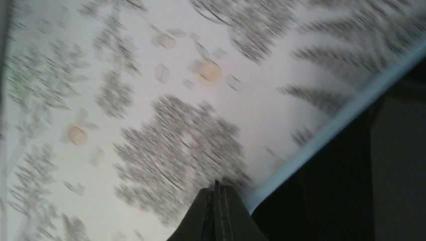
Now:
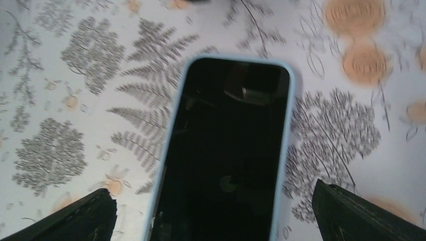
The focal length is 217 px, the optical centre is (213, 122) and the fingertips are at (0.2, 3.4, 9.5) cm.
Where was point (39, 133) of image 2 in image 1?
[154, 120]
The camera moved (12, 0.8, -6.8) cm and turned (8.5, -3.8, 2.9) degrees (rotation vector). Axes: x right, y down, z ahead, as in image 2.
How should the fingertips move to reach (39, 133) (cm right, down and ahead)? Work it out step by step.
In image 1: (154, 120)
Lens distortion: small
Corrected for the turn = (154, 120) rotated by (-8.5, 3.8, -2.9) degrees = (169, 155)
Disparity in x = 169 − 39 = 130 px
Pixels from centre = 169 − 213 = -44 px
Depth = (focal length × move right − pixels from centre × move ahead) / disparity = (217 × 12 − (-44) × (-6.8)) / 130 = (2604 − 299.2) / 130 = 2304.8 / 130 = 17.7 cm
Right of the camera ≈ -14.5 cm
Down from the camera ≈ 0.9 cm
Offset = (right, down, depth) − fingertips = (-14.5, 0.9, 17.7) − (0.2, 3.4, 9.5) = (-14.7, -2.5, 8.2) cm
Is that point where the fingertips would close? no
